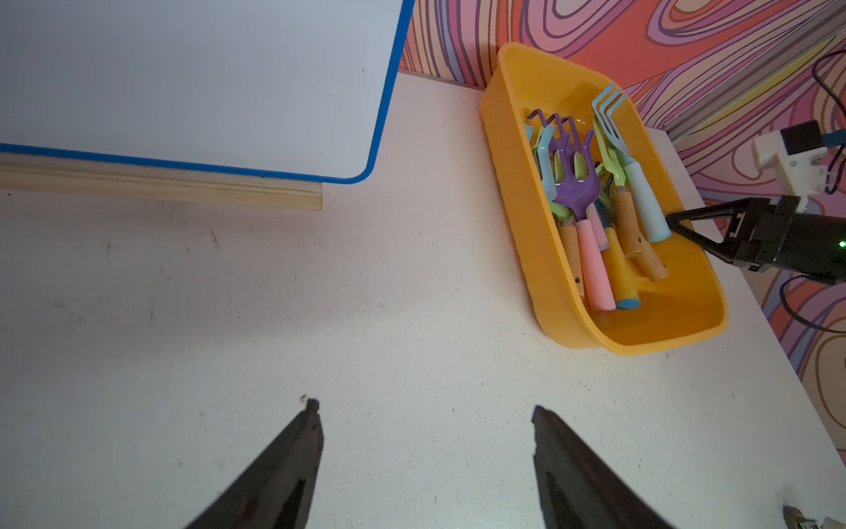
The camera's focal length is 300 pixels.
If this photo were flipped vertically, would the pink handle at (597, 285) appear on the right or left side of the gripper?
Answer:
right
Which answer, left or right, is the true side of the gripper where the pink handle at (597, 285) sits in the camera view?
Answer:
right
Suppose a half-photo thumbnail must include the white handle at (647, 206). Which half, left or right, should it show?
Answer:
right
